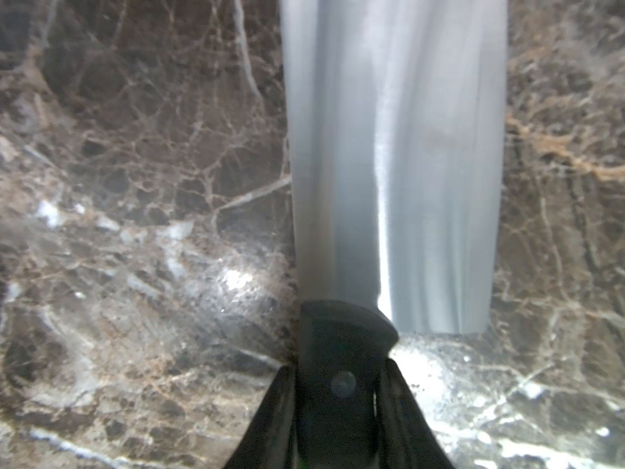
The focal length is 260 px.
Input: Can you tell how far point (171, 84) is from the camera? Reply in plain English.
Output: 0.083 m from the camera.
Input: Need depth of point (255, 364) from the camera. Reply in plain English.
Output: 0.101 m or so.
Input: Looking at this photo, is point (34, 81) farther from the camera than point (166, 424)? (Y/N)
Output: N.
